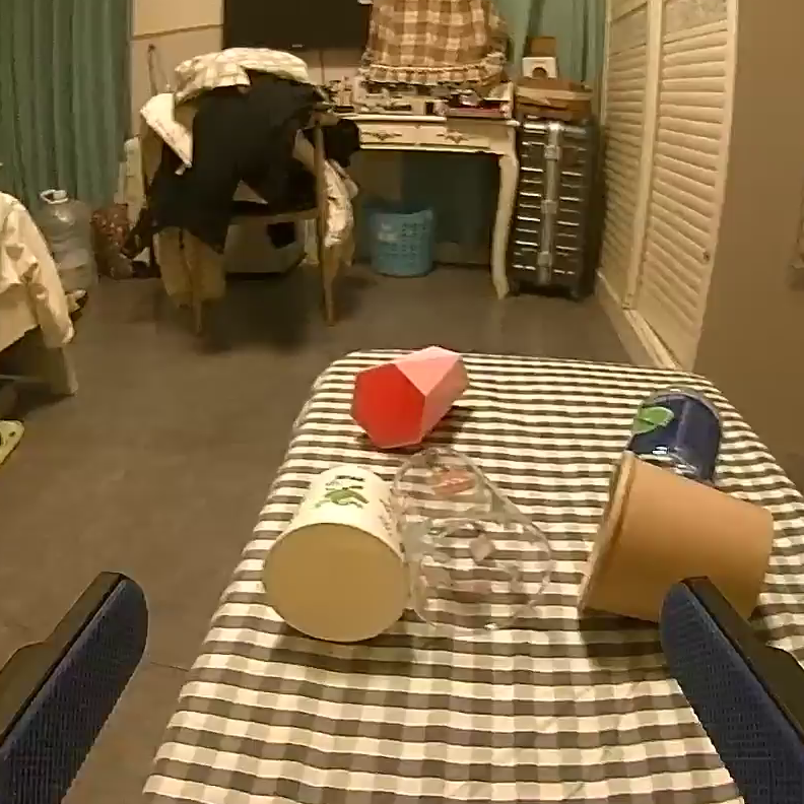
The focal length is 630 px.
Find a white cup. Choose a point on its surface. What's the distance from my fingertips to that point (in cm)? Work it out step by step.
Where the fingertips would meet: pixel (401, 566), depth: about 13.1 cm
White cup: pixel (333, 575), depth: about 28.3 cm
Forward = object depth - fingertip depth = 28.3 - 13.1 = 15.2 cm
Right of the fingertips: about -3.2 cm
Down from the fingertips: about 4.5 cm
Distance = sqrt(forward^2 + right^2 + down^2) = sqrt(15.2^2 + (-3.2)^2 + 4.5^2) = 16.2 cm
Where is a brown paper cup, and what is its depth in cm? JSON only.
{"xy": [671, 529], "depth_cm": 27.1}
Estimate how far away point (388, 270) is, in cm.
261.5
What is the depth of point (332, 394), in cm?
54.5
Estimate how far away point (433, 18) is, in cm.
223.8
